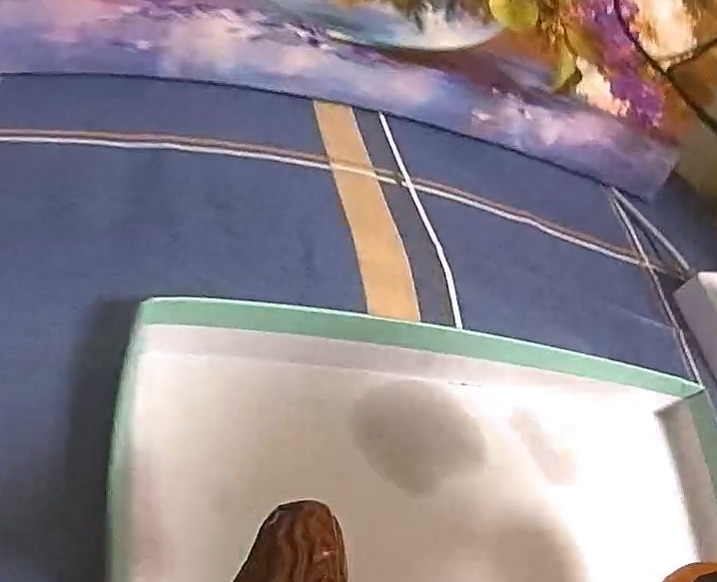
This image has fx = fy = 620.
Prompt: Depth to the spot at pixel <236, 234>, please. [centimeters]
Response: 27.1 centimeters

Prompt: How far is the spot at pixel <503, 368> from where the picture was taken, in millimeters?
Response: 265 millimeters

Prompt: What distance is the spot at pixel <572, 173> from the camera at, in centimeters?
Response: 45.4 centimeters

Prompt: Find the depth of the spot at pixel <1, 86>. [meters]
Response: 0.297 meters

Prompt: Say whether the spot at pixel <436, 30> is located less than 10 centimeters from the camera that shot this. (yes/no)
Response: no

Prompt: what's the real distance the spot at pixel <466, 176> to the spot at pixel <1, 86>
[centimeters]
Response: 27.7 centimeters

